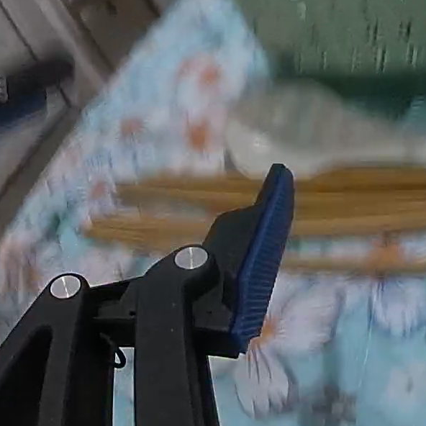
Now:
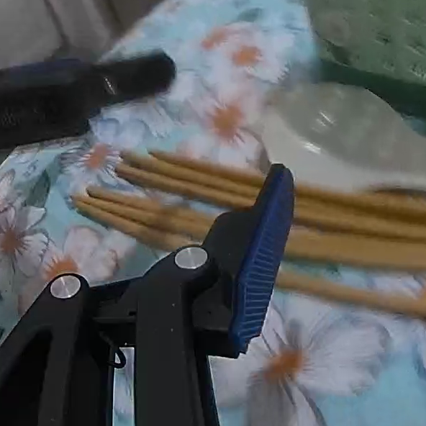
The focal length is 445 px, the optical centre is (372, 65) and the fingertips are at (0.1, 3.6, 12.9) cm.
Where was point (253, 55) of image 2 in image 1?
[216, 75]
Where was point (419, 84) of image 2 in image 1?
[353, 68]
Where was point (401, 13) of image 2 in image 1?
[322, 11]
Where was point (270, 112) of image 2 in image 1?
[233, 120]
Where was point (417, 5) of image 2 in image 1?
[333, 1]
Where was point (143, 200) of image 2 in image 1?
[137, 218]
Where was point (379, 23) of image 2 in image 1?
[307, 24]
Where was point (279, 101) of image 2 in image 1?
[240, 110]
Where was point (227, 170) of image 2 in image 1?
[202, 177]
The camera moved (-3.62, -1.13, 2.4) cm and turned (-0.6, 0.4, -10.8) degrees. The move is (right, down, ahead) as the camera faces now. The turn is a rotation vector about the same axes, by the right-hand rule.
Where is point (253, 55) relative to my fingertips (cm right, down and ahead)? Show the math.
Match in image 1: (216, 75)
Lens distortion: too large to triangulate
Estimated depth ≈ 29.1 cm
Right of the camera ≈ -8.0 cm
Down from the camera ≈ -0.7 cm
Offset = (right, down, depth) - fingertips = (-8.0, -0.7, 29.1) - (0.1, 3.6, 12.9) = (-8.1, -4.3, 16.2) cm
If I closed now, would that point be between the fingertips? no
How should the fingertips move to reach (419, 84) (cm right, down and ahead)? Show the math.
Match in image 1: (353, 68)
Lens distortion: small
Without the rotation = (353, 68) rotated by (0.6, -0.4, 10.8) degrees = (350, 59)
Shift in x = 350 - 419 = -69 px
Pixels from centre = 350 - 372 = -22 px
Depth = (focal length * move right - pixels from centre * move ahead) / shift = (445 * (-3.62) - (-22) * 2.4) / (-69) = (-1610.9 - (-52.8)) / (-69) = -1558.1 / (-69) = 22.6 cm
Right of the camera = (x - centre x) * depth / focal length = (419 - 372) * 22.6 / 445 = 2.4 cm
Down from the camera = (y - centre y) * depth / focal length = (84 - 65) * 22.6 / 445 = 1.0 cm
Offset = (right, down, depth) - fingertips = (2.4, 1.0, 22.6) - (0.1, 3.6, 12.9) = (2.3, -2.6, 9.7) cm
If I closed now, would that point be between the fingertips? no
